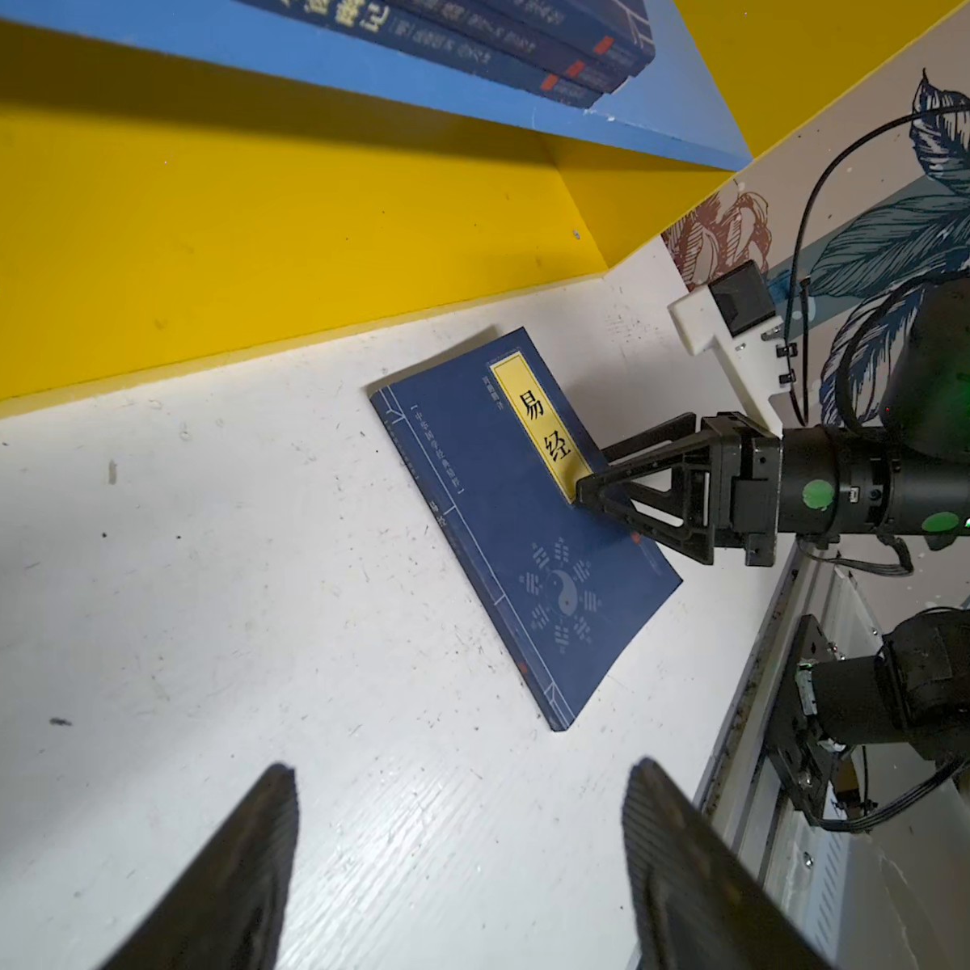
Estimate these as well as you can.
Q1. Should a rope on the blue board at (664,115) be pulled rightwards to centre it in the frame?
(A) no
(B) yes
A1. A

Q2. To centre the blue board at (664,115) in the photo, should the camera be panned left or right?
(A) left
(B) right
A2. B

